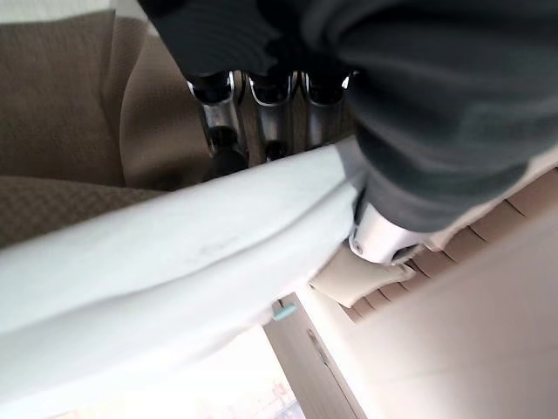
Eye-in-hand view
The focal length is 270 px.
**Question:** What's the additional depth of the point at (x=281, y=87) compared with the point at (x=51, y=277) (mm)? Reply in plain English.
**Answer:** Just about 35 millimetres.

**Question:** what is distance of the point at (x=98, y=328) to the camera
I need it in mm. Reply in plain English.
**Answer:** 85 millimetres or so.

**Question:** Which is closest to the camera between the point at (x=404, y=128) and the point at (x=205, y=278)? Reply in plain English.
**Answer:** The point at (x=404, y=128) is closer to the camera.

